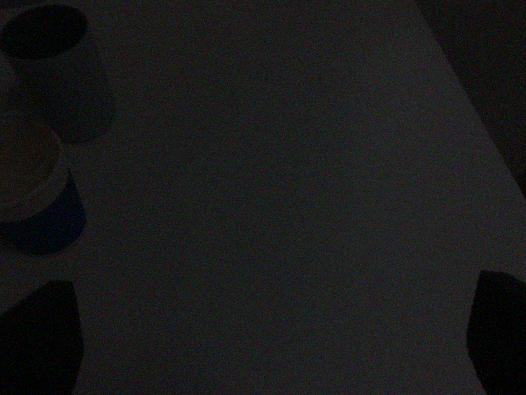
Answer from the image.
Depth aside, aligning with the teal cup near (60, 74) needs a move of 16 cm to the left and 2 cm up.
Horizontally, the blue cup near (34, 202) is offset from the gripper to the left.
